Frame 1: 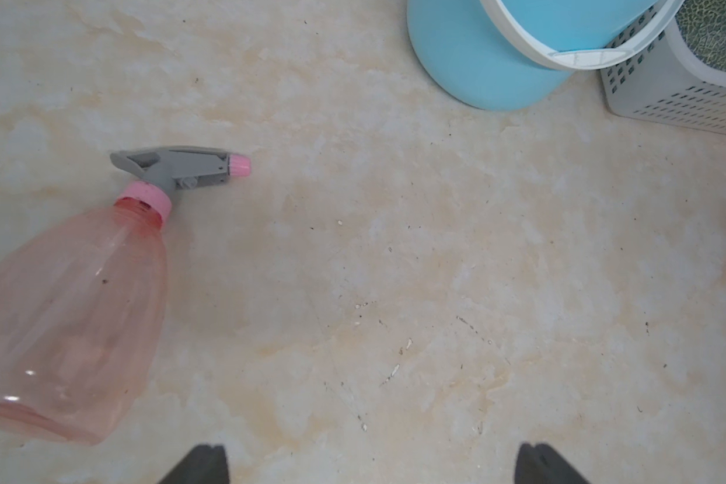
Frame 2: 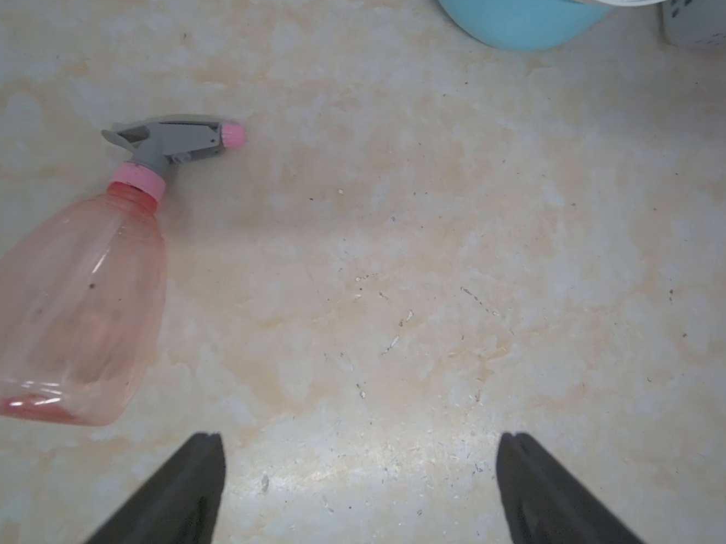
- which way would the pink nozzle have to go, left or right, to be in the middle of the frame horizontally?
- Right
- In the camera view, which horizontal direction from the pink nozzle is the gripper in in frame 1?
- Right
